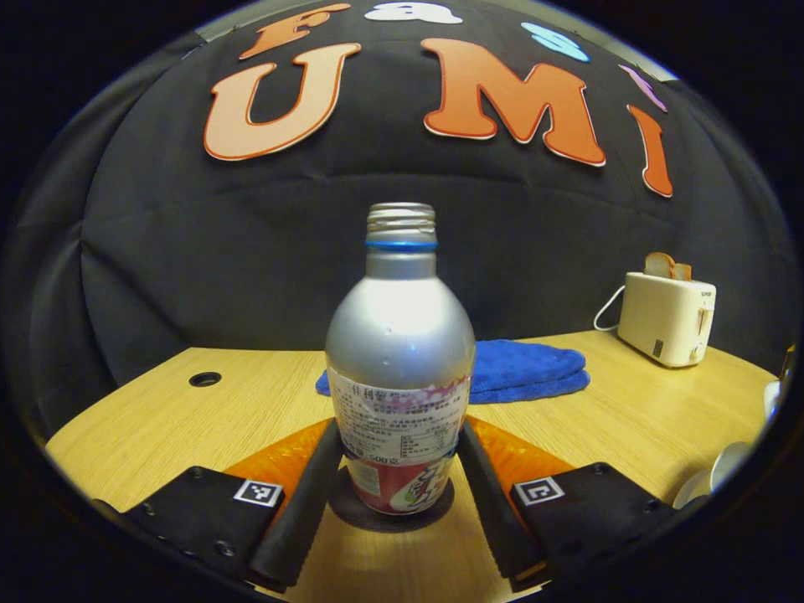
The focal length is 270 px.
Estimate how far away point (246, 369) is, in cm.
34.6
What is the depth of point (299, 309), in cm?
39.8
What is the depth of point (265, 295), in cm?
38.4
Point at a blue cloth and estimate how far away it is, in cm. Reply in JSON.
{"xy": [525, 371], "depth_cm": 28.1}
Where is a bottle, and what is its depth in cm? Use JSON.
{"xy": [399, 336], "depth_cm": 8.4}
